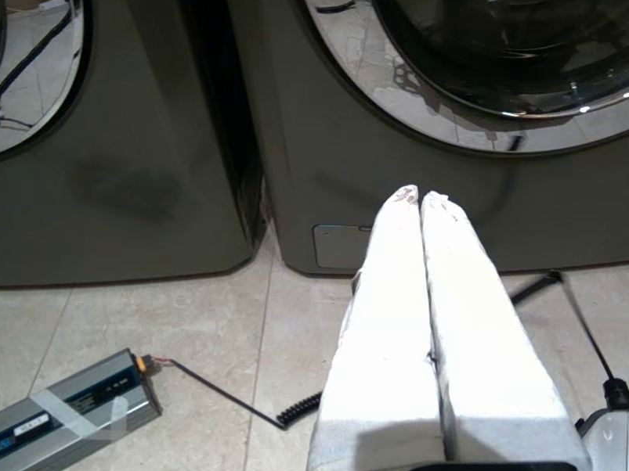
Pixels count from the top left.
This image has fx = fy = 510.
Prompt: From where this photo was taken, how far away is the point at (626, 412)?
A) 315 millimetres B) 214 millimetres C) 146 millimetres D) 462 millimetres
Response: D

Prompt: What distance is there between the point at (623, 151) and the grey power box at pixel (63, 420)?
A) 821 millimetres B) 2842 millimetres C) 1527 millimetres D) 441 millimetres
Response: A

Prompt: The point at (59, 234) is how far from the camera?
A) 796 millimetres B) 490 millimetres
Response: A

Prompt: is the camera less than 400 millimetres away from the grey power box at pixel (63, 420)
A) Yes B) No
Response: B

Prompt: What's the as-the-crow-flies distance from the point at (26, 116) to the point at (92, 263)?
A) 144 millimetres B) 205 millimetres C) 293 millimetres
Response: C

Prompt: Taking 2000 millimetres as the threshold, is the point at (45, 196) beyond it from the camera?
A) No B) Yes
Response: A

